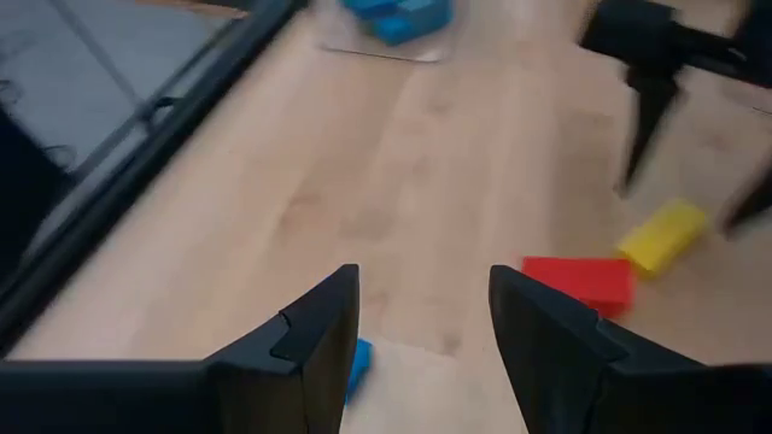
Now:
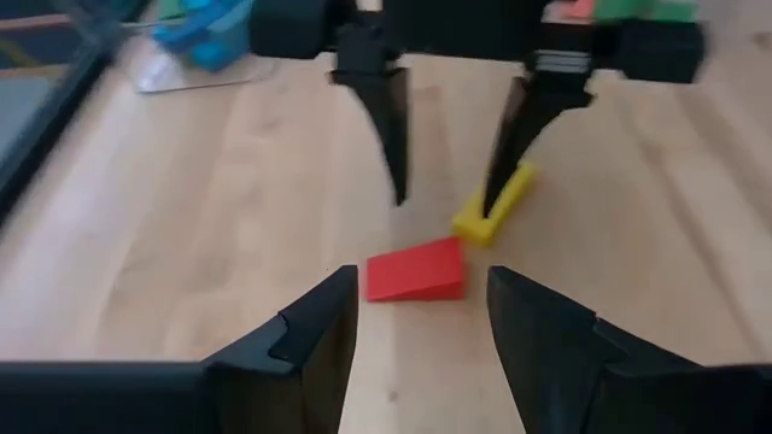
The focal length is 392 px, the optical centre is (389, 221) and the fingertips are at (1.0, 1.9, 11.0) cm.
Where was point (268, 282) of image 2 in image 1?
[423, 250]
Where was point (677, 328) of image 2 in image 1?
out of view
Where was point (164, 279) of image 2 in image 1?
[328, 219]
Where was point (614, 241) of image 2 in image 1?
out of view
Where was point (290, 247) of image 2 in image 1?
[447, 225]
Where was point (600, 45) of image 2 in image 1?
out of view
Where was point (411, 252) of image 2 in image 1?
[576, 263]
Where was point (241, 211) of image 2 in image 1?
[406, 180]
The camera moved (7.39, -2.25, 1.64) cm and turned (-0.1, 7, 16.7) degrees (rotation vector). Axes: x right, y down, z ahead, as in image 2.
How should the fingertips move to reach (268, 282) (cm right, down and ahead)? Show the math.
Same point in image 1: (423, 250)
Lens distortion: small
Corrected for the turn = (423, 250) rotated by (0.1, -7, -16.7) degrees = (382, 245)
Shift in x = 382 − 268 = 114 px
Pixels from centre = 382 − 389 = -7 px
Depth = (focal length × move right − pixels from centre × move ahead) ÷ shift = (392 × 7.39 − (-7) × 1.64) ÷ 114 = (2896.88 − (-11.48)) ÷ 114 = 2908.36 ÷ 114 = 25.5 cm
Right of the camera = (x − centre x) × depth ÷ focal length = (268 − 389) × 25.5 ÷ 392 = -7.9 cm
Down from the camera = (y − centre y) × depth ÷ focal length = (282 − 221) × 25.5 ÷ 392 = 4.0 cm
Offset = (right, down, depth) − fingertips = (-7.9, 4.0, 25.5) − (1.0, 1.9, 11.0) = (-8.9, 2.1, 14.5) cm
Is that point where the fingertips would close? no
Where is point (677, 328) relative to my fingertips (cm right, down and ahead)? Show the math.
Same point in image 1: out of view, so can't triangulate
Estimated depth ≈ 21.1 cm
Right of the camera ≈ 15.7 cm
Down from the camera ≈ 5.8 cm
Offset = (right, down, depth) − fingertips = (15.7, 5.8, 21.1) − (1.0, 1.9, 11.0) = (14.7, 3.9, 10.1) cm
Is that point where the fingertips would close? no
